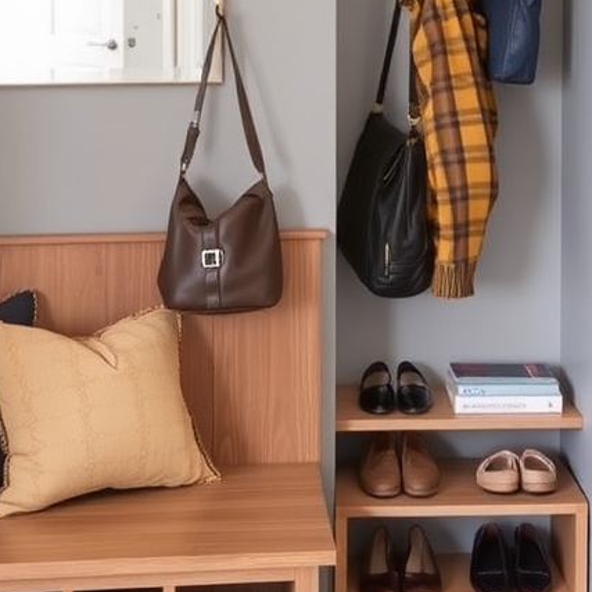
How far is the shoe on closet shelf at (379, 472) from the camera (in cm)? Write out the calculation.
Endpoints: (380, 436), (379, 500)
Physical size: about 12.2 cm
Size in the image = sqrt((380 - 379)^2 + (500 - 436)^2) = 64 px
Focal length: about 1730 px
Distance from the camera = focal length * physical size / size in the image = 1730 * 12.2 / 64 = 329.8 cm
